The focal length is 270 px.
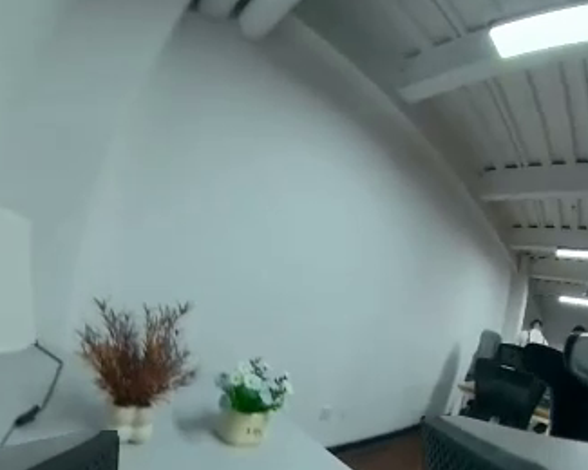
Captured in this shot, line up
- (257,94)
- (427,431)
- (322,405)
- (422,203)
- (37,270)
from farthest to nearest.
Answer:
1. (422,203)
2. (322,405)
3. (257,94)
4. (37,270)
5. (427,431)

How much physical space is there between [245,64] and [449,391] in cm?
363.8

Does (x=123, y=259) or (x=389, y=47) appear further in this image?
(x=389, y=47)

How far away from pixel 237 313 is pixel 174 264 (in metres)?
0.378

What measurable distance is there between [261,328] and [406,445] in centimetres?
195.0

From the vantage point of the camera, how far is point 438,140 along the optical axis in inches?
84.62

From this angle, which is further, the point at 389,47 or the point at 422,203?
the point at 422,203

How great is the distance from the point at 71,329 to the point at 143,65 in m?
0.940

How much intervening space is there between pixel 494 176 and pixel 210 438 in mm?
3270

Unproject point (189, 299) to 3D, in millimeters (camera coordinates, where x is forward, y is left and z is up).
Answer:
(1085, 449, -268)

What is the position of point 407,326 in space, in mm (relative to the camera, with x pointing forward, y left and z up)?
(2038, -929, -703)

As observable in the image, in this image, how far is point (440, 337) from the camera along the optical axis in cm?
240.0

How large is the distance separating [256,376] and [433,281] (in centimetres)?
218.2

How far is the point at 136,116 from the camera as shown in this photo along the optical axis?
3.237 ft

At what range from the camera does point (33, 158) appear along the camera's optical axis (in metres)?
0.625

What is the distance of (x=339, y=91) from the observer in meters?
1.625

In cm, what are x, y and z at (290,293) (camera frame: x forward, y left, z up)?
(138.9, 1.6, -30.4)

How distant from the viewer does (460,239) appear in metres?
2.571

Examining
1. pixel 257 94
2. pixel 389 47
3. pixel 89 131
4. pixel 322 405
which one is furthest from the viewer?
pixel 389 47

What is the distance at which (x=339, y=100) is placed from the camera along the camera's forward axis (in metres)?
1.618

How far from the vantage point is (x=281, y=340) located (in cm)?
135.1

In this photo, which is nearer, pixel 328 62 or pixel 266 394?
pixel 266 394

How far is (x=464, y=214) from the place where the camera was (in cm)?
261.8
